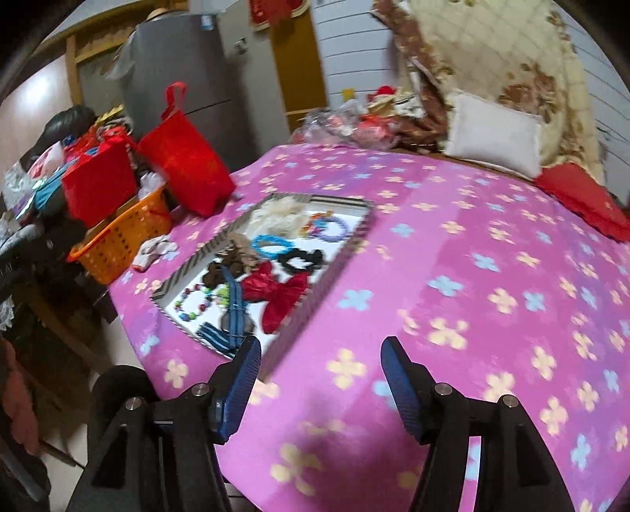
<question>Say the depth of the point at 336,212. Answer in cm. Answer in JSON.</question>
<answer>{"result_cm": 43.2}</answer>
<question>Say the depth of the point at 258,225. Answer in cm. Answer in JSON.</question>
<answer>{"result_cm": 40.8}</answer>
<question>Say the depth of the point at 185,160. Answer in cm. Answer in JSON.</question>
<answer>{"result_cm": 42.4}</answer>
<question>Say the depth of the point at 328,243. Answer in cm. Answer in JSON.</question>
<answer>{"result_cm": 37.3}</answer>
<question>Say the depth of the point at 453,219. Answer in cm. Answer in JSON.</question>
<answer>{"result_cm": 37.9}</answer>
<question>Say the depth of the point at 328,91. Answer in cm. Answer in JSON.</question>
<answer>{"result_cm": 105.5}</answer>
